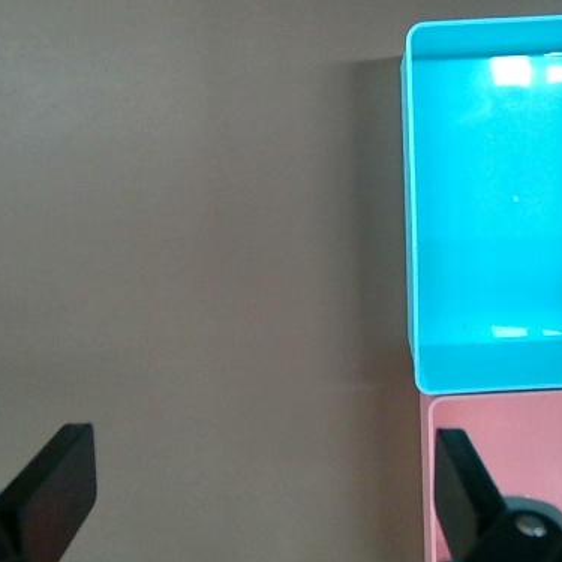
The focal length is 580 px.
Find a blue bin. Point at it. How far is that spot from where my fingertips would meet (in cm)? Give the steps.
Where the fingertips would meet: pixel (269, 441), depth ≈ 16.4 cm
Blue bin: pixel (552, 123), depth ≈ 57.8 cm
Ahead = object depth - fingertip depth = 57.8 - 16.4 = 41.4 cm
Right of the fingertips ≈ 25.5 cm
Down from the fingertips ≈ -16.6 cm
Distance = √(ahead² + right² + down²) = √(41.4² + 25.5² + (-16.6)²) = 51.4 cm
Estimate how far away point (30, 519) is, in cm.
11.6
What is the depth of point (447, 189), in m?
0.588
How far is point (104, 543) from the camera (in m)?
0.639
